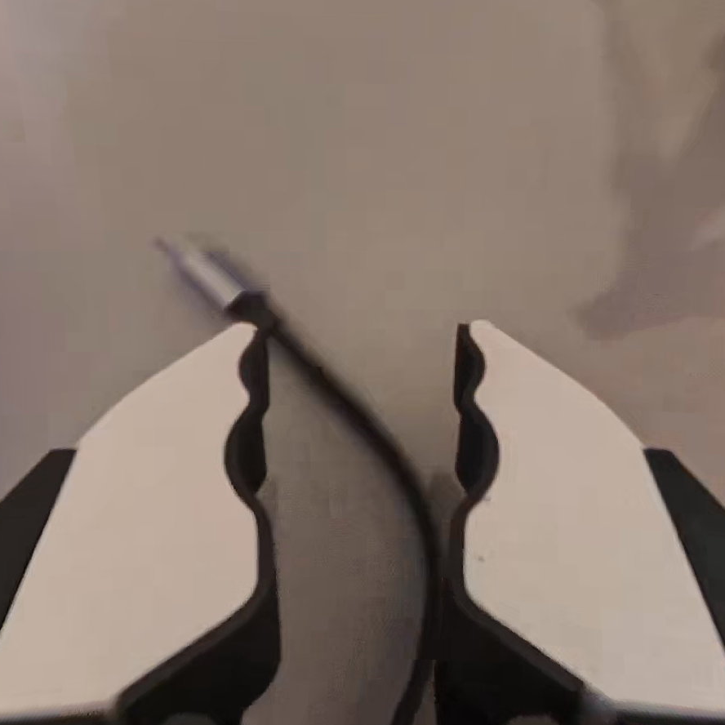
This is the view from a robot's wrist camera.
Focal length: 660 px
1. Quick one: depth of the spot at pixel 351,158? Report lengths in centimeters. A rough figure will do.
It's about 22 centimeters away.
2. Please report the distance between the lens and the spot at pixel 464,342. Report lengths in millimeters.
119 millimeters or so.
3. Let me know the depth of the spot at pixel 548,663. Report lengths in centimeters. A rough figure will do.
About 6 centimeters from the camera.
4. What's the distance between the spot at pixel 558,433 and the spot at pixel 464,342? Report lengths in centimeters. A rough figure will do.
About 3 centimeters.
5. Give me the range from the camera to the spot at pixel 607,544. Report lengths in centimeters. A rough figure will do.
That's 8 centimeters.
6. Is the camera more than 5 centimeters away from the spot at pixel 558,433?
Yes
